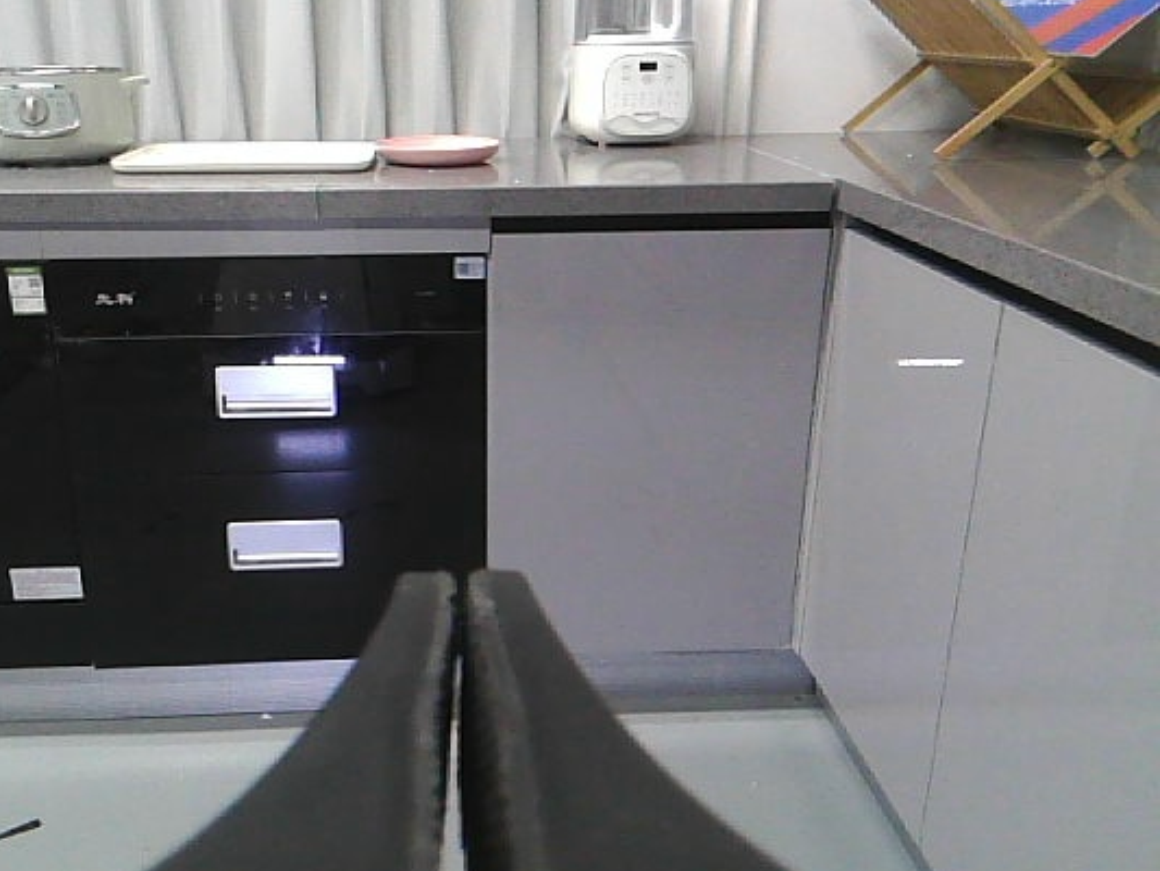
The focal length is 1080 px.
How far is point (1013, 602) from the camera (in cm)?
102.9
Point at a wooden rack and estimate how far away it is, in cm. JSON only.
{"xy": [986, 33], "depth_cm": 161.6}
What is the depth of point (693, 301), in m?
1.490
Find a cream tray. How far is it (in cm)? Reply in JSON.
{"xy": [244, 155], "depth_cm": 169.2}
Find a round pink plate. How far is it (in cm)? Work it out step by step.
Position in the image: (436, 151)
Endpoints: (377, 151), (497, 151)
Size in pixels = 497 - 377 = 120 px
True size ≈ 18.2 cm
Distance = focal length * true size / size in pixels = 1080 * 18.2 / 120 = 163.8 cm
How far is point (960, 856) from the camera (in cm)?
115.6
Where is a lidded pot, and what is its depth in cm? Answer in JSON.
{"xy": [38, 109], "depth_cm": 159.5}
